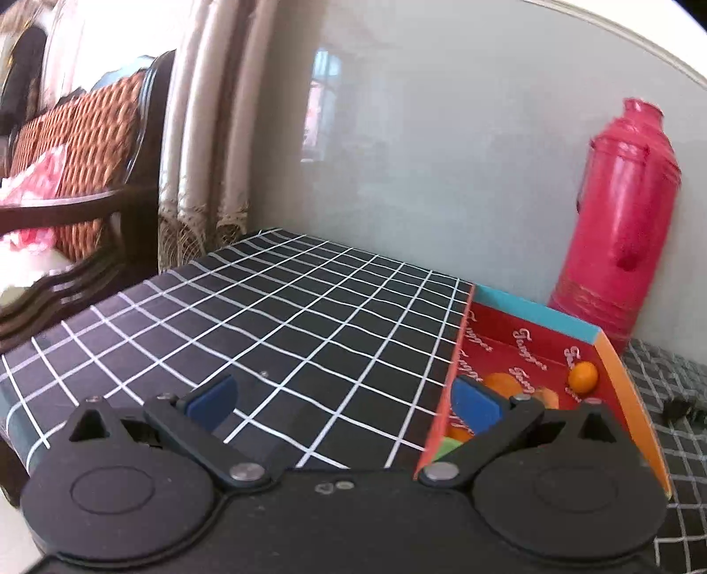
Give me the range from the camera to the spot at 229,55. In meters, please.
~0.433 m
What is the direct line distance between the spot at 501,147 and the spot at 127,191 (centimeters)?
~67.8 cm
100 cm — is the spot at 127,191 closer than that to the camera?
yes
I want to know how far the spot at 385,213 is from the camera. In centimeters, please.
~54.6 cm
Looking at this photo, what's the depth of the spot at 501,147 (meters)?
~0.435 m
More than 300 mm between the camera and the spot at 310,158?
yes
